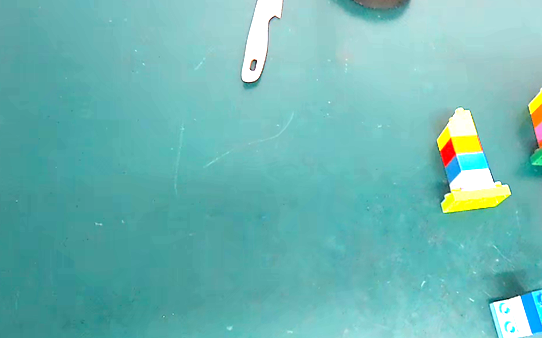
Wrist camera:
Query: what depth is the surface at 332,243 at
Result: 360 mm
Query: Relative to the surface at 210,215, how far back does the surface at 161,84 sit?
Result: 61 mm
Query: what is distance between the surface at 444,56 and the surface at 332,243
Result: 271 mm
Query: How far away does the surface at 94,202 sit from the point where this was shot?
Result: 386 mm
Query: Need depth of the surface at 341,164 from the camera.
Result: 395 mm
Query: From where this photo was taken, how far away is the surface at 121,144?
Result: 409 mm
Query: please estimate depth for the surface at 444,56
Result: 454 mm
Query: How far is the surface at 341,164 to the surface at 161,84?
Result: 198 mm
